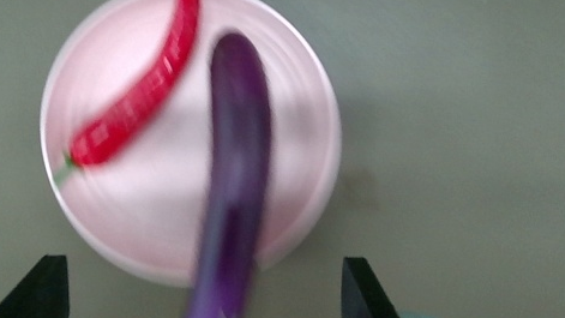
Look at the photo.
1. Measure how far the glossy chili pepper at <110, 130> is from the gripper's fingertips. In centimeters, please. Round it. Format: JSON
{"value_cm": 16}
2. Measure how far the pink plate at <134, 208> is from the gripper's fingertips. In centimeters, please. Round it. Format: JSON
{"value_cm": 18}
